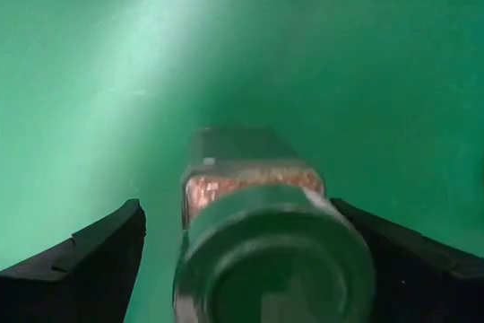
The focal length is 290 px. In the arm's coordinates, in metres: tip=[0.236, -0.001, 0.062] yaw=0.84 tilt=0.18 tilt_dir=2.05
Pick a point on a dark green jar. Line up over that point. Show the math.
Dark green jar: pixel (273, 260)
Going straight down, the gripper lands at: (234, 215)
Error right in the picture ~ 0.002 m
Error up in the picture ~ 0.007 m, ignoring height (the point only appears below the landing spot because of the viewpoint)
Picture right, in the arm's axes = (cos(yaw), sin(yaw)) = (cos(0.84), sin(0.84)) = (0.667, 0.745)
Picture up, in the arm's axes = (-sin(yaw), cos(yaw)) = (-0.745, 0.667)
Move = error right * picture right + error up * picture up = 0.002 * (0.667, 0.745) + 0.007 * (-0.745, 0.667) = (-0.004, 0.006) m
Goal = tip + move = (0.236, -0.001) + (-0.004, 0.006) = (0.232, 0.005) m
Length of the move = sqrt((-0.004)**2 + 0.006**2) = 0.007 m
Lined up to begin with (within 0.02 m)? 0.007 < 0.02, so yes
